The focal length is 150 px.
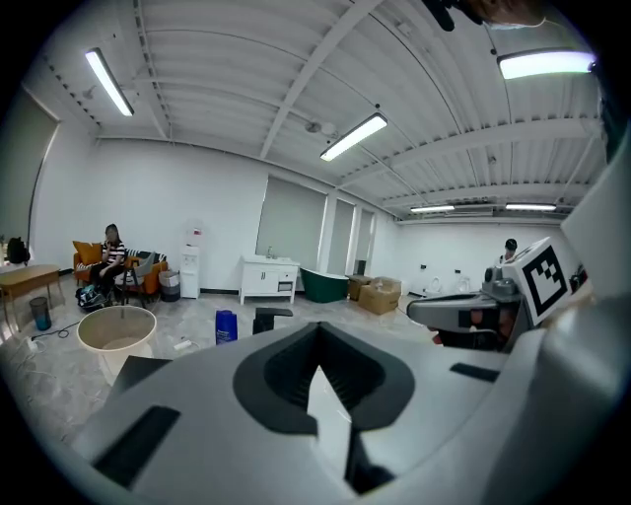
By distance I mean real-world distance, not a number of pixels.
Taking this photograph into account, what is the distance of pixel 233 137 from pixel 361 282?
3.83 meters

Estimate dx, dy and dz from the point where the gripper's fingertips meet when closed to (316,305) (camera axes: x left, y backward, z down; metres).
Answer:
(-0.004, -2.659, 0.969)

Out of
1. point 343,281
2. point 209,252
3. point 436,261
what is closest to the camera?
point 209,252

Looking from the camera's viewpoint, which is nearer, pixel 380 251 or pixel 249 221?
pixel 249 221

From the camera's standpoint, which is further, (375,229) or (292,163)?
(375,229)

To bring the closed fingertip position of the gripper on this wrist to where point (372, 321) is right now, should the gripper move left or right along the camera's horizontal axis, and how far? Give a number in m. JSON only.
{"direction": "right", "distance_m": 0.944}

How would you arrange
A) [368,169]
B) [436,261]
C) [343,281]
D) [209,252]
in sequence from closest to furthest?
[209,252]
[368,169]
[343,281]
[436,261]

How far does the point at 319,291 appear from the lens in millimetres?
2856

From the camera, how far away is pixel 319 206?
347.5cm

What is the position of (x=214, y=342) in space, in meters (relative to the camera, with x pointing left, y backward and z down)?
(1.039, -1.203, 0.924)

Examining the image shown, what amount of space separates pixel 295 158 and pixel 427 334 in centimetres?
396.0

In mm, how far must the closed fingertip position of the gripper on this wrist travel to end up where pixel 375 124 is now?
1880

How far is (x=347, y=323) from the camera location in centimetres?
219.4

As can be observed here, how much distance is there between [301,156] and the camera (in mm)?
2571

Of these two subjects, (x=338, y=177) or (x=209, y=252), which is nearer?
(x=209, y=252)

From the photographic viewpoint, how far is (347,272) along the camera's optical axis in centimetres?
405.5

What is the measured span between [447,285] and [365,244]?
2.82 metres

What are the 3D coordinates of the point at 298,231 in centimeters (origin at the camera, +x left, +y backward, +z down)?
(39.9, -322.7, -46.3)

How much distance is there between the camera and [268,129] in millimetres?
1856

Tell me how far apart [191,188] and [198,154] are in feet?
2.21

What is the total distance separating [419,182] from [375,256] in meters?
2.51

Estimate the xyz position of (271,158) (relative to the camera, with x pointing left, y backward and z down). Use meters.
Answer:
(0.849, -2.487, -1.789)

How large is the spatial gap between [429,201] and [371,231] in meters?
1.89

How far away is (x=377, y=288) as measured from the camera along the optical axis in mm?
2865

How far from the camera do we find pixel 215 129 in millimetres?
1748

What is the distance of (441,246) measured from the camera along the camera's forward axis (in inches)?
149.30

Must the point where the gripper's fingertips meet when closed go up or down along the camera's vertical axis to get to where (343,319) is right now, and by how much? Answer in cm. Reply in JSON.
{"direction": "down", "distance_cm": 104.9}
